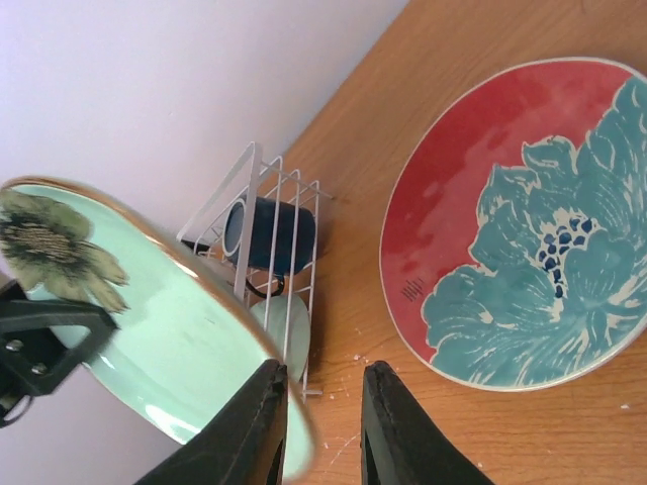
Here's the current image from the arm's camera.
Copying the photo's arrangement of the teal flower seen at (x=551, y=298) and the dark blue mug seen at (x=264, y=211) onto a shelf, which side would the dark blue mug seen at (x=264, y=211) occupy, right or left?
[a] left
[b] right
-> [a]
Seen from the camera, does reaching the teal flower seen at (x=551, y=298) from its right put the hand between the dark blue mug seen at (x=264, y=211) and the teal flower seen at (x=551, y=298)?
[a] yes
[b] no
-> [b]
